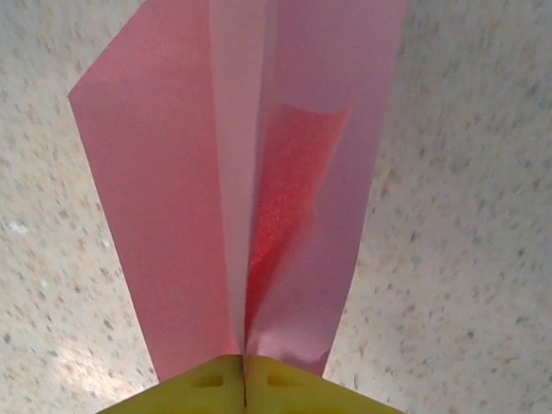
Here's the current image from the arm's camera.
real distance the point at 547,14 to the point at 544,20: 3 mm
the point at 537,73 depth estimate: 214 mm
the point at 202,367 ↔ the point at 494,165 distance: 174 mm
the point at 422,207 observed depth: 217 mm
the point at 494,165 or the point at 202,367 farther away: The point at 494,165
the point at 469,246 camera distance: 213 mm
